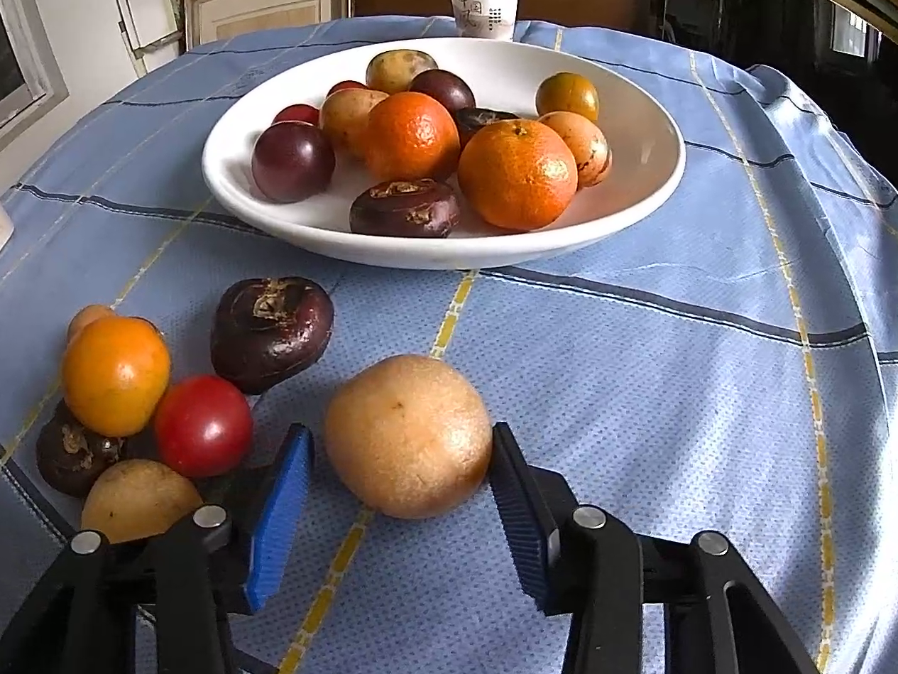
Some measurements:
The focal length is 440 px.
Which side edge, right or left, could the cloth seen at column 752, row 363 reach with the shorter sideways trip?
right
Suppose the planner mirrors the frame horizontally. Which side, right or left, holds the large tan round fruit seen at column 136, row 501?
right
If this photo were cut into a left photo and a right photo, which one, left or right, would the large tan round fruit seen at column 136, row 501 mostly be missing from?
right
